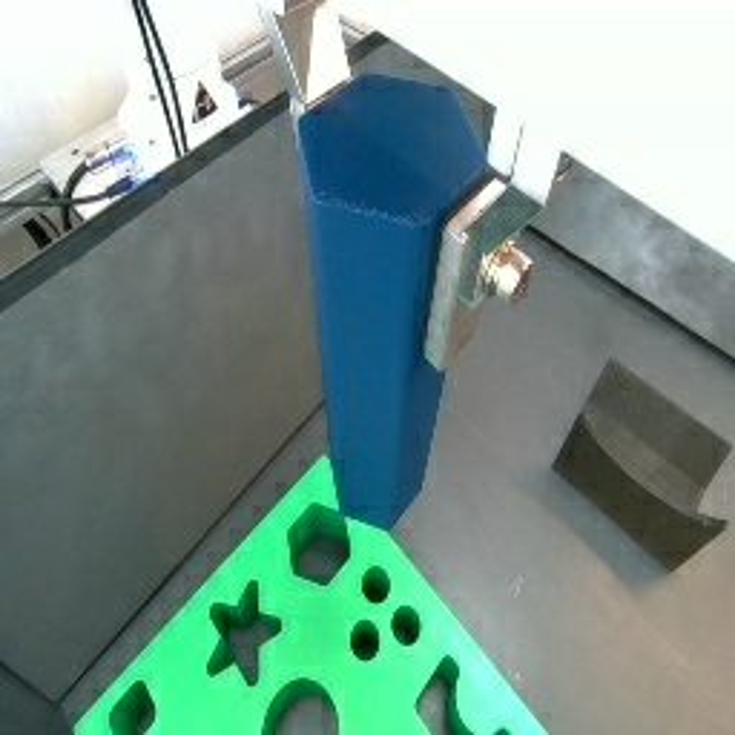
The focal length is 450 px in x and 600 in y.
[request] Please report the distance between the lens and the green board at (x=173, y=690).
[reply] around 31.4 cm
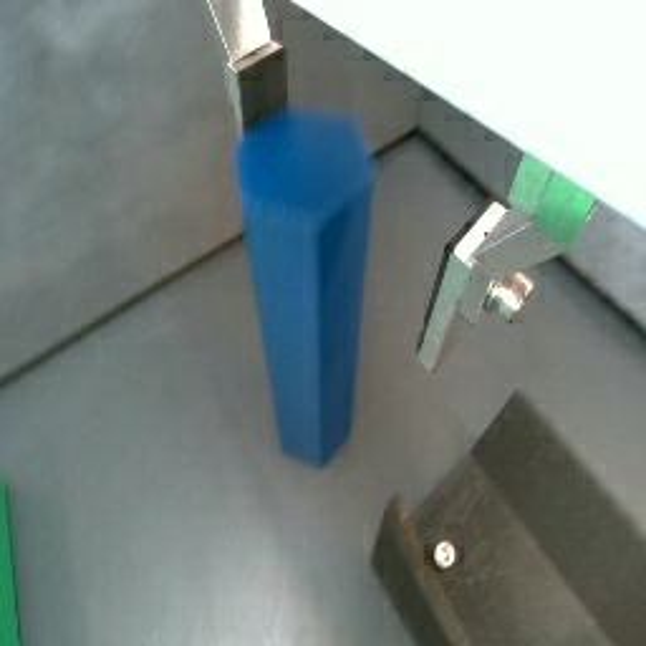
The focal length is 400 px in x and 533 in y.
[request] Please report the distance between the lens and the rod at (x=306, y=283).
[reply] around 13.7 cm
